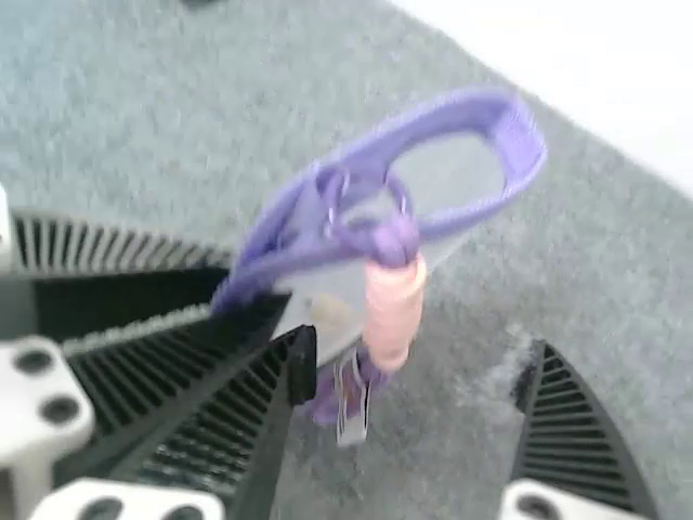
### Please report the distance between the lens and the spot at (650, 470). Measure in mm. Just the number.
313

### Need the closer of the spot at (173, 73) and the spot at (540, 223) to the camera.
spot at (540, 223)

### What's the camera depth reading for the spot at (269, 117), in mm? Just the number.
441

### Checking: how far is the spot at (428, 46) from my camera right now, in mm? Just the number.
495

